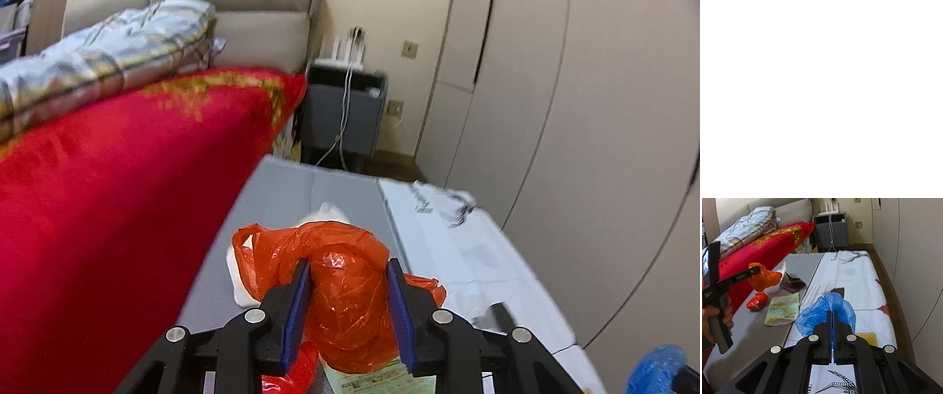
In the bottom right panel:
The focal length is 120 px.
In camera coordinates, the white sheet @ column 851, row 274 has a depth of 42.4 cm.
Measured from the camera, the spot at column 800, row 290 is 39.7 cm away.
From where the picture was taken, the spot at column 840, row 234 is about 109.3 cm away.
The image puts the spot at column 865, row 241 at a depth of 140.5 cm.
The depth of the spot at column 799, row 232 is 88.5 cm.
